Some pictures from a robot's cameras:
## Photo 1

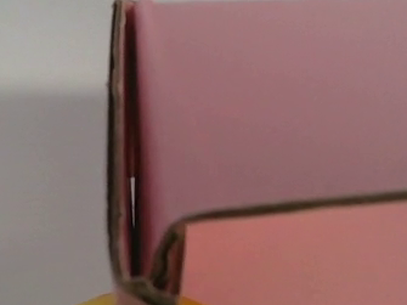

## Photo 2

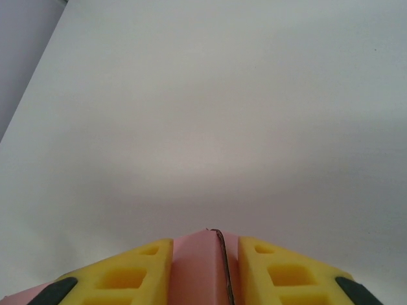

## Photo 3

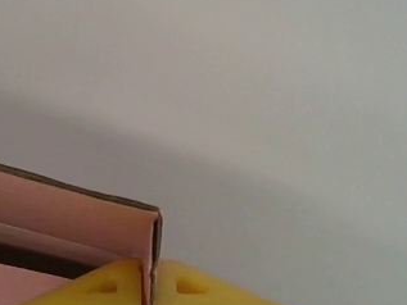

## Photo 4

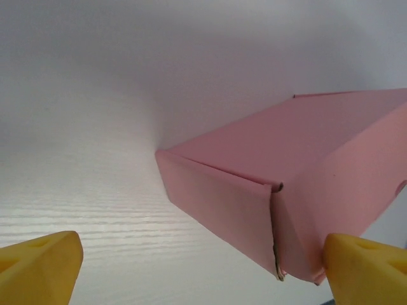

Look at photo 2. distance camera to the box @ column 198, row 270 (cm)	8.6
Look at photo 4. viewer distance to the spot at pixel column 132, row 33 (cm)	14.6
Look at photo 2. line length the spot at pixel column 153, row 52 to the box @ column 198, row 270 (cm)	29.9
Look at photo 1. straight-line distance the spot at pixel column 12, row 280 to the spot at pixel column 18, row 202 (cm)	4.2
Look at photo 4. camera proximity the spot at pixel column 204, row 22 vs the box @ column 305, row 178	box @ column 305, row 178
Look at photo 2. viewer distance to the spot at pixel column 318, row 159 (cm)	17.4
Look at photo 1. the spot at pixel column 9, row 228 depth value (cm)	23.0
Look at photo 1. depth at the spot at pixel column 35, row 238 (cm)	23.3
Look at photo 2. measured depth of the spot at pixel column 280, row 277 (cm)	7.2
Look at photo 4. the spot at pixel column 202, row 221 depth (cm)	14.4
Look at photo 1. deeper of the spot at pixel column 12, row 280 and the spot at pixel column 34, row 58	spot at pixel column 34, row 58
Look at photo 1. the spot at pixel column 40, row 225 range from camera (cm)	23.8
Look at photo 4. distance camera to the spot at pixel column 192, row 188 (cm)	13.5
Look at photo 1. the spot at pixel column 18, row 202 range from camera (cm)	24.0
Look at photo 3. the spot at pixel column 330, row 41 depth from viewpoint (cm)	28.1
